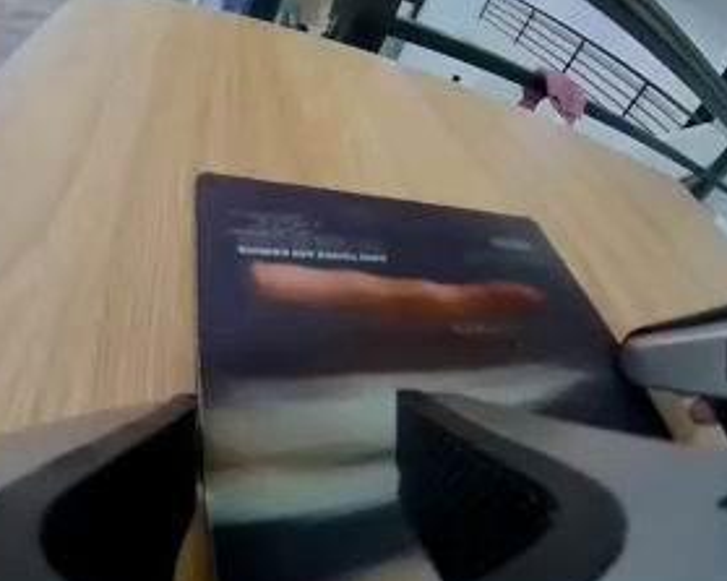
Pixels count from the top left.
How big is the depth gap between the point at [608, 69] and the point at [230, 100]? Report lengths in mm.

It's 4589 millimetres deeper.

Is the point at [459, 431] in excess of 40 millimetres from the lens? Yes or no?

yes

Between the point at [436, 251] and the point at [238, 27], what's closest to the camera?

The point at [436, 251] is closest.

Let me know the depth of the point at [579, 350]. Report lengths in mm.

Approximately 205 millimetres.

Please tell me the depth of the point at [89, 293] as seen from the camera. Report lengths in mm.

Approximately 108 millimetres.

